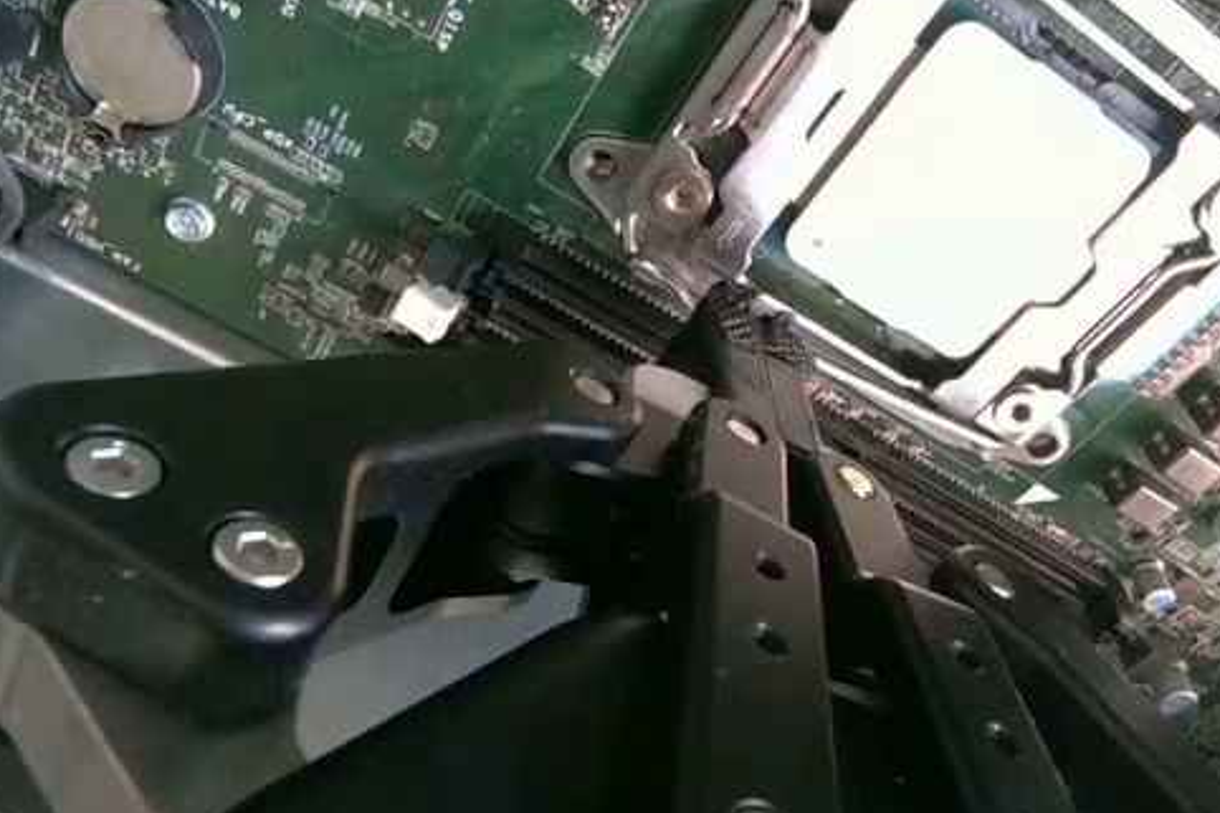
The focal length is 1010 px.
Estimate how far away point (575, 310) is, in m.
0.169
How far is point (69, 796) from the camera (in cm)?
6.7
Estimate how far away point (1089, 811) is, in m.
0.097
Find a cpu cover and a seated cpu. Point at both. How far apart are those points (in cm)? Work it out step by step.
Cpu cover: pixel (861, 16), depth ≈ 13.5 cm
Seated cpu: pixel (975, 181), depth ≈ 14.6 cm
Offset in the image plane ≈ 2.7 cm
Depth offset = 14.6 − 13.5 = 1.1 cm
Total distance = √(offset in the image plane² + depth offset²) = √(2.7² + 1.1²) = 2.9 cm
